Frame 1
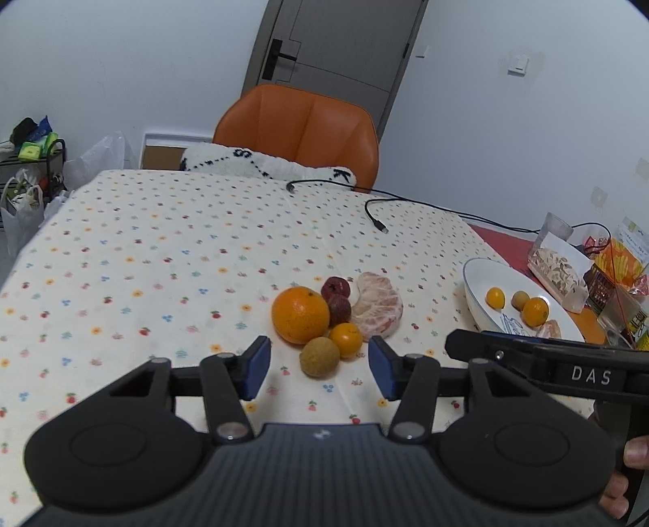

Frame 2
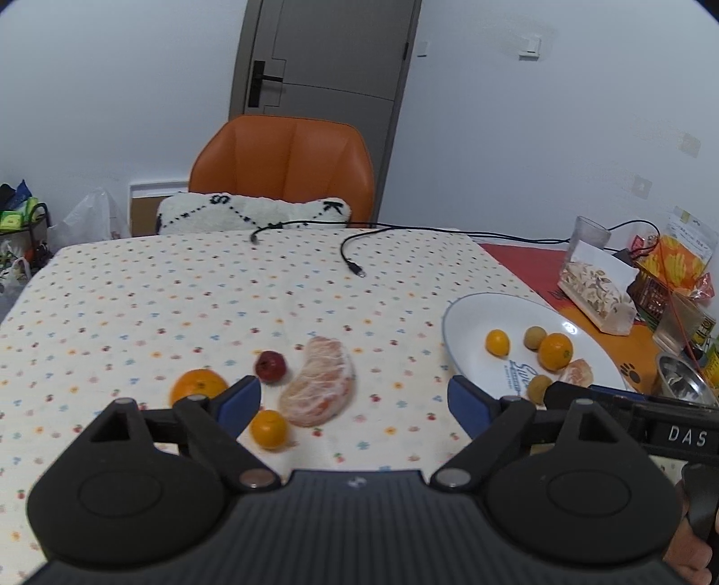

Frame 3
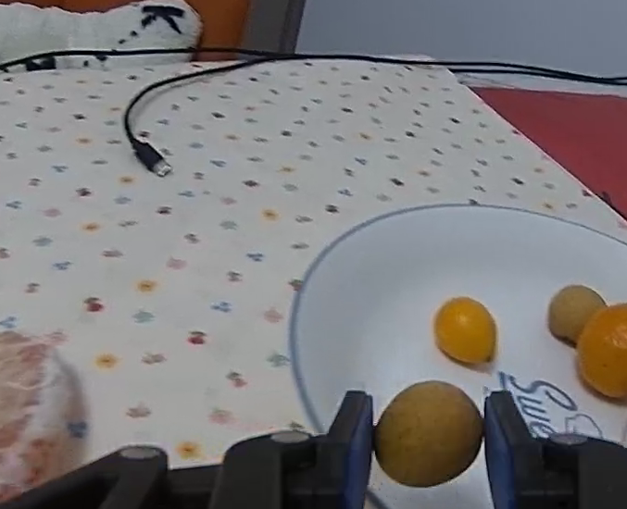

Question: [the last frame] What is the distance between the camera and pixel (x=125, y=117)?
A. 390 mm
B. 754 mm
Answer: A

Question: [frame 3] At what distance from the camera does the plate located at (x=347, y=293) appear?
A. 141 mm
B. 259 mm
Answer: B

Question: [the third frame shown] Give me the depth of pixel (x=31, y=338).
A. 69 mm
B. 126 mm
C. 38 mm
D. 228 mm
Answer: D

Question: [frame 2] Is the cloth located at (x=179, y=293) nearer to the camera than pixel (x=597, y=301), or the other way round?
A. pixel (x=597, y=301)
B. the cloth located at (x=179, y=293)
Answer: B

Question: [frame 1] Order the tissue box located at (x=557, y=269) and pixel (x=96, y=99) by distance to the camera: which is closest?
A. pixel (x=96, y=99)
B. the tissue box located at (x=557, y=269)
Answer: B

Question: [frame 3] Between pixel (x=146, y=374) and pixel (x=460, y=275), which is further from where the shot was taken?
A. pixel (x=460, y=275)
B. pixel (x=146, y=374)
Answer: A

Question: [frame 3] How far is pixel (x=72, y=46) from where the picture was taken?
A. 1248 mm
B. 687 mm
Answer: B

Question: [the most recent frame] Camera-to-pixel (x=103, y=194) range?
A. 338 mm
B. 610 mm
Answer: A

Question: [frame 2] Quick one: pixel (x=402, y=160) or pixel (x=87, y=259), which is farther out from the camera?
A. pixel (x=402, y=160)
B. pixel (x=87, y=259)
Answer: A

